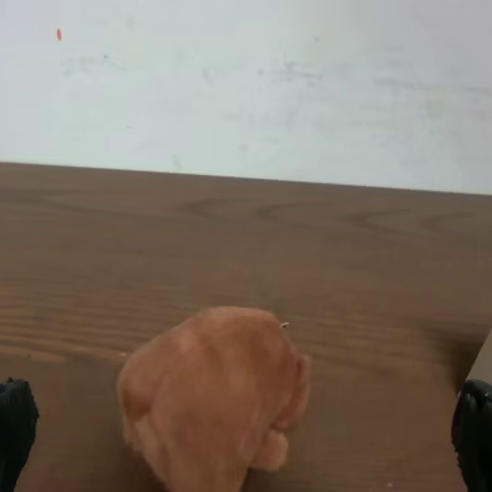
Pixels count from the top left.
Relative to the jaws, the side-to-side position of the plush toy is 1 centimeter left.
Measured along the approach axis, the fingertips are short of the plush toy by 9 centimeters.
